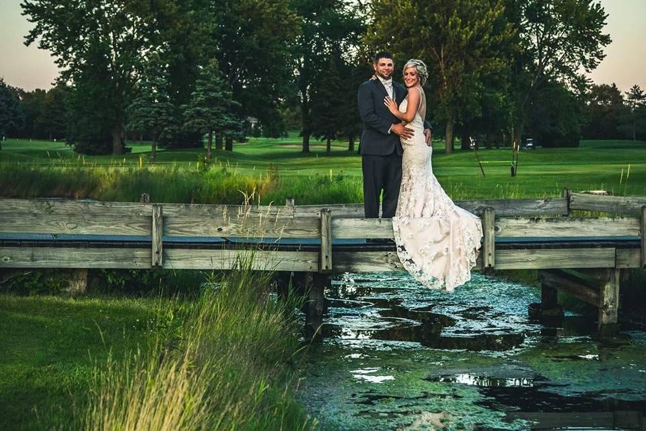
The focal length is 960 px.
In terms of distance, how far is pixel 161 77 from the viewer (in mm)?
60500

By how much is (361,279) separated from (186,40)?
49.8 metres

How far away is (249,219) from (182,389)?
622 centimetres

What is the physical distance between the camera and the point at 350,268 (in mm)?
11883

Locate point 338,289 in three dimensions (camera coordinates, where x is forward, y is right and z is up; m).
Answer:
(15.85, 0.26, -1.22)

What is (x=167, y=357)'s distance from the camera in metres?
6.73

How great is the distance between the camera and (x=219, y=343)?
8289 millimetres

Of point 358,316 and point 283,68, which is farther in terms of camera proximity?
point 283,68

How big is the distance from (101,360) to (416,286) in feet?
27.2

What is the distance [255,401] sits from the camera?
22.2ft

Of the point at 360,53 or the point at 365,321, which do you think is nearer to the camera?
the point at 365,321

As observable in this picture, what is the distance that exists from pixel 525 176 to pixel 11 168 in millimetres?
22360

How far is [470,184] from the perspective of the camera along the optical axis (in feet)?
108

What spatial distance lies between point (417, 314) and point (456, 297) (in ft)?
5.71

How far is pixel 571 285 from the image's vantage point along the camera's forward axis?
43.6 ft

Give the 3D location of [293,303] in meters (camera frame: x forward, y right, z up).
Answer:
(10.97, -0.34, -1.01)

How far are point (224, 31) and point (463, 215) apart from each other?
64386 mm

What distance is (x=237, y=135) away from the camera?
61719mm

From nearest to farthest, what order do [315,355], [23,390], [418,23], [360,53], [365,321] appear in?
[23,390] < [315,355] < [365,321] < [418,23] < [360,53]

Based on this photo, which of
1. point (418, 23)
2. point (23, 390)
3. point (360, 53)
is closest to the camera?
point (23, 390)

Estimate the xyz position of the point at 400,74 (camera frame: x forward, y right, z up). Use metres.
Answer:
(66.50, 5.40, 9.80)

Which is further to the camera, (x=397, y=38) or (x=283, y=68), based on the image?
(x=283, y=68)

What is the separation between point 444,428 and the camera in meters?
7.98
